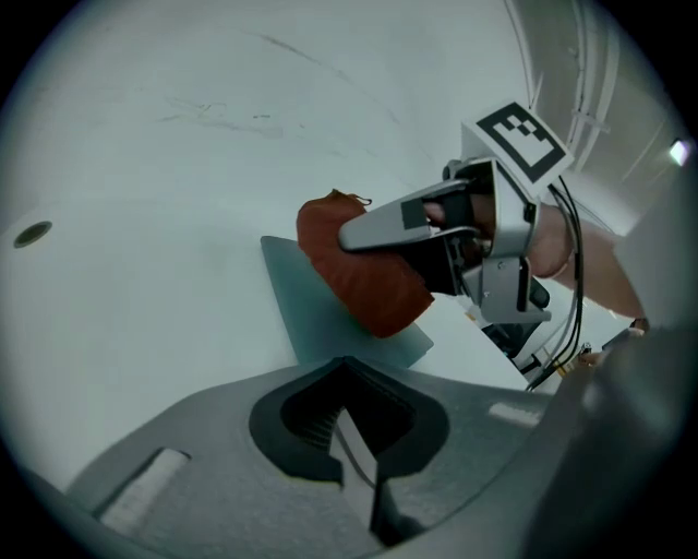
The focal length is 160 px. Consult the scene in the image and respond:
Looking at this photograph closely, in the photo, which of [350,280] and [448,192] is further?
[350,280]

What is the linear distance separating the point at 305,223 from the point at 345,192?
9.84 inches

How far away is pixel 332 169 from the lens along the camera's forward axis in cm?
30.3

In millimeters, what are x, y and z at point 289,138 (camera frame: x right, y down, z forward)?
(-102, -242, 226)

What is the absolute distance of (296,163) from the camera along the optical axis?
0.26 meters

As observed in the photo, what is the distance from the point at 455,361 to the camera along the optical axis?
0.21 meters

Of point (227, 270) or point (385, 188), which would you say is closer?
point (227, 270)

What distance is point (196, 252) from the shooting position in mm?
144

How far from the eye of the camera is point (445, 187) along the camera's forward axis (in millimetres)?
88

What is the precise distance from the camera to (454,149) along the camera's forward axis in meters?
0.42

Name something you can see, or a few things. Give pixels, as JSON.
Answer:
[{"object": "lamp", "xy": [682, 150]}]

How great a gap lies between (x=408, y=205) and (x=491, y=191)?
0.187ft

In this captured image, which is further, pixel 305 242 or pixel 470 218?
pixel 305 242

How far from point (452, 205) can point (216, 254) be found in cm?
22.9

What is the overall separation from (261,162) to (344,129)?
17.0 centimetres

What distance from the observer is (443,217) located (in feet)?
0.32

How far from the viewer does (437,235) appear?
0.10 metres

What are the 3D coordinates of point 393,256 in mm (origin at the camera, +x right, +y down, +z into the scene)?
(33, -16, 120)
